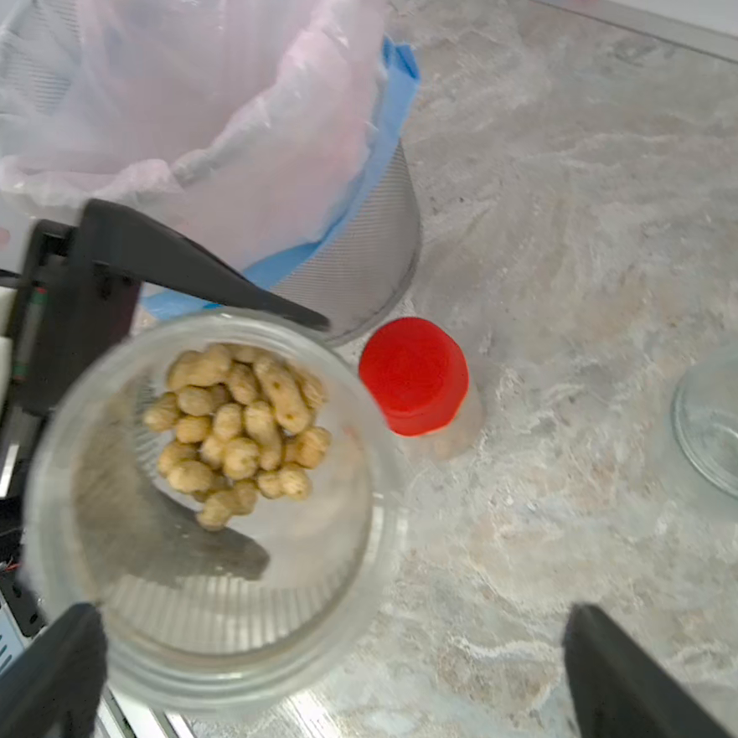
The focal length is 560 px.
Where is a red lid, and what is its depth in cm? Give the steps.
Pixel: (413, 363)
Opposite edges: (387, 324), (446, 424)
Apparent size = √((446 - 387)² + (424 - 324)²) = 116 px
Actual size ≈ 7.2 cm
Distance from the camera = focal length × actual size / apparent size = 560 × 7.2 / 116 = 34.8 cm
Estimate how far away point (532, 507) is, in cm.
42.9
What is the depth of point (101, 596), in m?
0.121
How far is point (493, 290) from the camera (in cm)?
50.3
